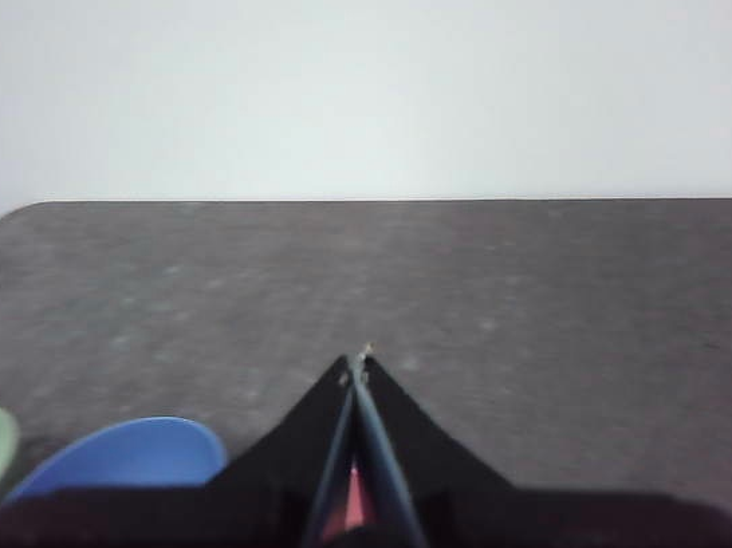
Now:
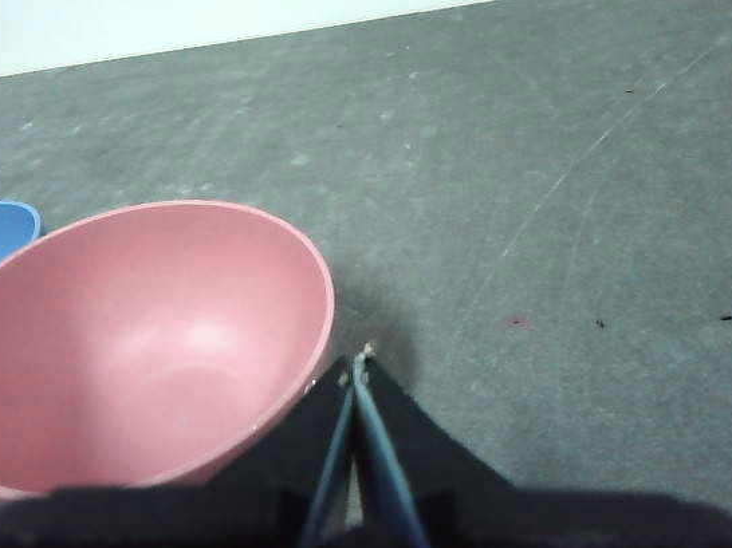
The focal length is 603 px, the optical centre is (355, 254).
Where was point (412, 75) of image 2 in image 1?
[511, 280]
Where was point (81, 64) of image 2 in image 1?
[215, 202]
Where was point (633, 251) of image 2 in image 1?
hidden
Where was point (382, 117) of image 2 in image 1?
[484, 326]
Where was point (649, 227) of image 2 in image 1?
hidden
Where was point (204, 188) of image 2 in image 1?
hidden
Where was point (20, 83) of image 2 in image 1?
[164, 215]
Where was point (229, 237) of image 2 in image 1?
hidden
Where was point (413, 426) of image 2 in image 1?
on the gripper
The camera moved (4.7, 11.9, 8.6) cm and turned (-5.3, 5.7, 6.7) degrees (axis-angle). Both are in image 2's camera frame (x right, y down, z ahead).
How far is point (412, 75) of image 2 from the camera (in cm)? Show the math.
Match in image 1: (511, 280)
Lens distortion: small
With the camera's turn undone = (511, 280) rotated by (5.3, -5.7, -6.7) degrees = (447, 210)
Shift in y = 210 - 75 = 135 px
Pixels from centre = 210 - 254 = -44 px
Depth = (focal length * move down - pixels from centre * move ahead) / shift = (603 * 11.9 - (-44) * 8.6) / 135 = (7175.7 - (-378.4)) / 135 = 7554.1 / 135 = 56.0 cm
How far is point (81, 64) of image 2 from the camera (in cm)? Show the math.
Match in image 1: (215, 202)
Lens distortion: small
With the camera's turn undone = (215, 202) rotated by (5.3, -5.7, -6.7) degrees = (139, 164)
Shift in y = 164 - 64 = 100 px
Pixels from centre = 164 - 254 = -90 px
Depth = (focal length * move down - pixels from centre * move ahead) / shift = (603 * 11.9 - (-90) * 8.6) / 100 = (7175.7 - (-774)) / 100 = 7949.7 / 100 = 79.5 cm
